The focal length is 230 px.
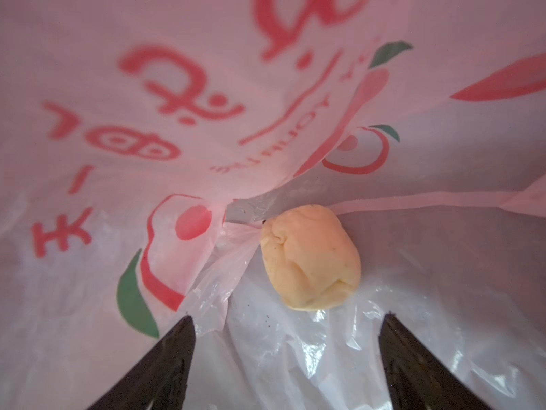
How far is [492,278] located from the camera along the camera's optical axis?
0.434 ft

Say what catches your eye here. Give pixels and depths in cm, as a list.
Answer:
- pale beige lumpy fruit (310, 257): 15.8 cm

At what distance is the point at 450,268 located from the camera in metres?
0.14

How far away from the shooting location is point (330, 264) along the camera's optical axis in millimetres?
156

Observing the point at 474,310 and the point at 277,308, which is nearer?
the point at 474,310

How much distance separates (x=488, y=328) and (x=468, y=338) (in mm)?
12

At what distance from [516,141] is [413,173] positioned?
0.06m

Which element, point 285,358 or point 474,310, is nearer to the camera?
point 474,310

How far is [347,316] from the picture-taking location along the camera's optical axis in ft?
0.57

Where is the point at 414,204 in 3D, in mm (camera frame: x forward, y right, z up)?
(163, 104, 1)

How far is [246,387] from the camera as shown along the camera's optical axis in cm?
20.6

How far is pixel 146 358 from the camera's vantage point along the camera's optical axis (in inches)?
2.98

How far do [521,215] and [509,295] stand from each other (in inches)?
1.75

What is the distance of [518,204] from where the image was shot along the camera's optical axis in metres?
0.13

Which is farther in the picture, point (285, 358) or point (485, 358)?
point (285, 358)

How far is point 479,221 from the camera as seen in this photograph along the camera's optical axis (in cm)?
14.1

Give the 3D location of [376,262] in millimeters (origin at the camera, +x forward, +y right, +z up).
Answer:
(169, 77, -40)
